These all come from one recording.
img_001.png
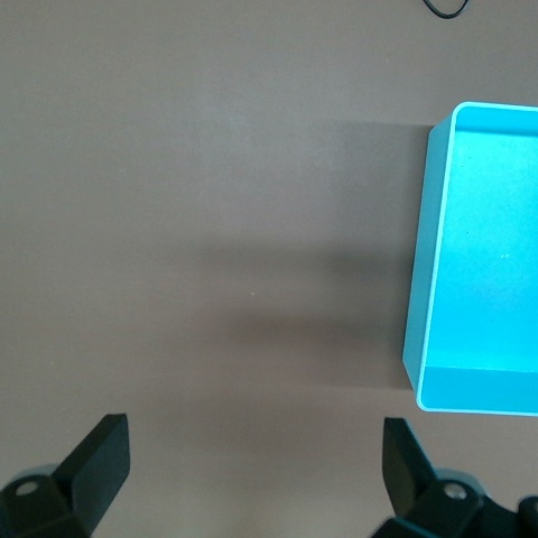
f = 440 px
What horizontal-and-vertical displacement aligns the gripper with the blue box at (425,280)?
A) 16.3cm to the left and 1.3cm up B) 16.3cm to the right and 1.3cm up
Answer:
B)
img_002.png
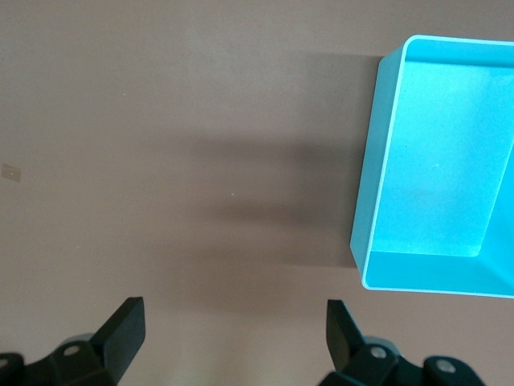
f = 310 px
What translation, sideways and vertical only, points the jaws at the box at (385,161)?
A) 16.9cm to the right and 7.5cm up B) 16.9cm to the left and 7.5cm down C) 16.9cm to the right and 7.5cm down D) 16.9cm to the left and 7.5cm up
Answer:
A)
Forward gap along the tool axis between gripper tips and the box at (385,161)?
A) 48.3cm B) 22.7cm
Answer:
B)
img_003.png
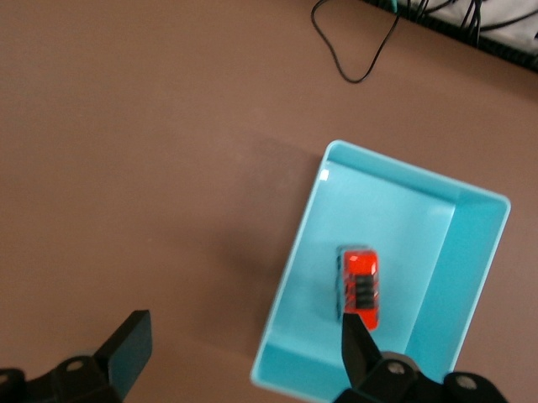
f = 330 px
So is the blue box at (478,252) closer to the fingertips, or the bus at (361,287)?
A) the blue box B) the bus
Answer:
B)
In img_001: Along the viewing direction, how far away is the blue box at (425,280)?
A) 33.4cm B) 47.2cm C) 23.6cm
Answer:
B)
